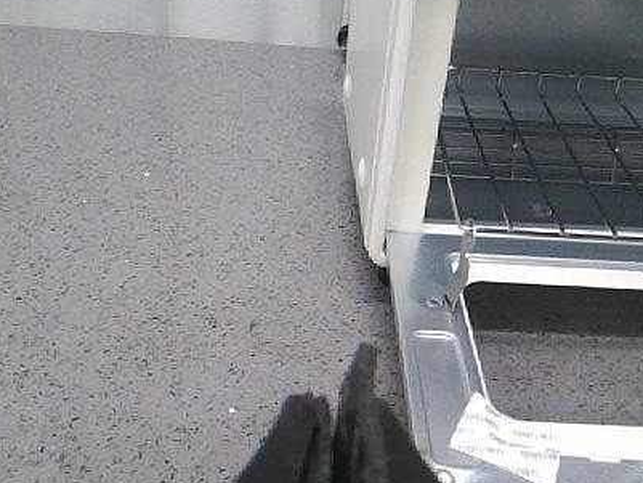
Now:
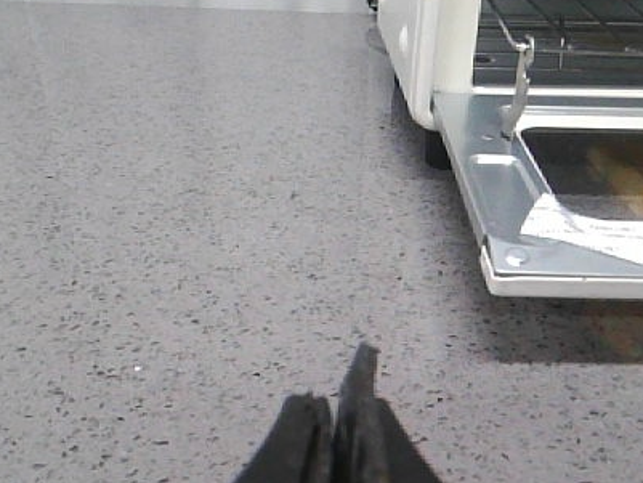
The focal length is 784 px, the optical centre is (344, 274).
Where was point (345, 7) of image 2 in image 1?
[316, 40]
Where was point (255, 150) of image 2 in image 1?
[218, 257]
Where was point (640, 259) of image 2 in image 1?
out of view
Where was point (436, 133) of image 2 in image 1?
[387, 272]
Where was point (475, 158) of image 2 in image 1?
[417, 333]
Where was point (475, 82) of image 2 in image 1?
[426, 219]
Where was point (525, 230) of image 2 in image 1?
[453, 444]
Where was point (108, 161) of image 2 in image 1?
[76, 273]
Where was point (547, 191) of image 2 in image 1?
[479, 386]
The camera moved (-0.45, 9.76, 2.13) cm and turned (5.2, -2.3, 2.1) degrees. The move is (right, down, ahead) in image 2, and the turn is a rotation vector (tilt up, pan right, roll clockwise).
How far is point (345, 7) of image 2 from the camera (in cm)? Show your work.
Match in image 1: (316, 40)
Lens distortion: small
Corrected for the turn = (316, 40) rotated by (-5.2, 2.3, -2.1) degrees = (341, 116)
Disparity in y = 116 - 7 = 109 px
Pixels from centre = 116 - 274 = -158 px
Depth = (focal length * move down - pixels from centre * move ahead) / disparity = (784 * 9.76 - (-158) * 2.13) / 109 = (7651.84 - (-336.54)) / 109 = 7988.38 / 109 = 73.3 cm
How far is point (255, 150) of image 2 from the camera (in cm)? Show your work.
Match in image 1: (218, 257)
Lens distortion: small
Corrected for the turn = (218, 257) rotated by (-5.2, 2.3, -2.1) degrees = (251, 332)
Disparity in y = 332 - 150 = 182 px
Pixels from centre = 332 - 274 = 58 px
Depth = (focal length * move down - pixels from centre * move ahead) / disparity = (784 * 9.76 - 58 * 2.13) / 182 = (7651.84 - 123.54) / 182 = 7528.3 / 182 = 41.4 cm
